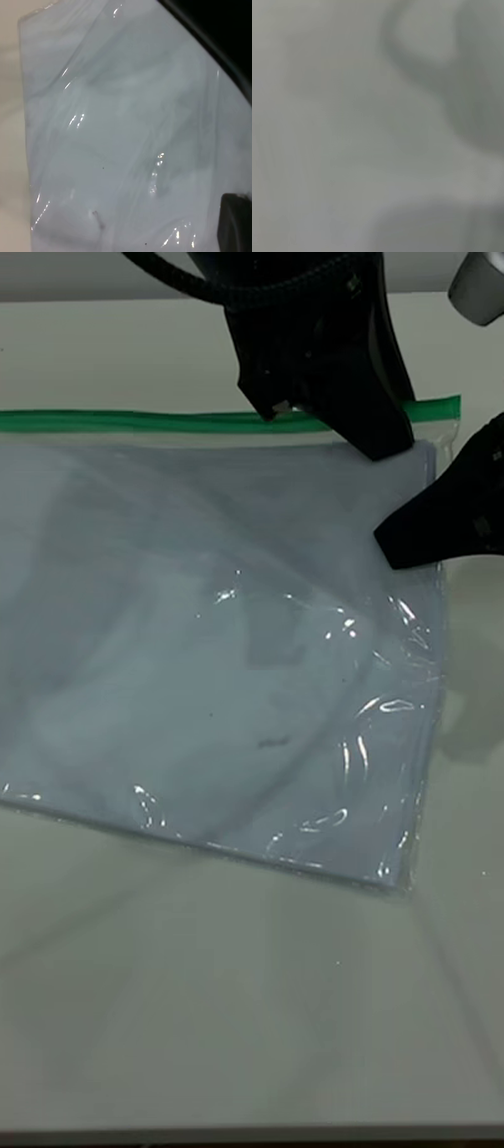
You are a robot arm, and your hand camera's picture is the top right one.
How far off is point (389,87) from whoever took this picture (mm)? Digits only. 264
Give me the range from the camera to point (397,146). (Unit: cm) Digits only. 25.9
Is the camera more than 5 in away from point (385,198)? yes
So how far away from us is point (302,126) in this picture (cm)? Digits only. 26.6
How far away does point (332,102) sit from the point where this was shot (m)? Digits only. 0.266
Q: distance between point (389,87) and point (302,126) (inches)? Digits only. 1.5
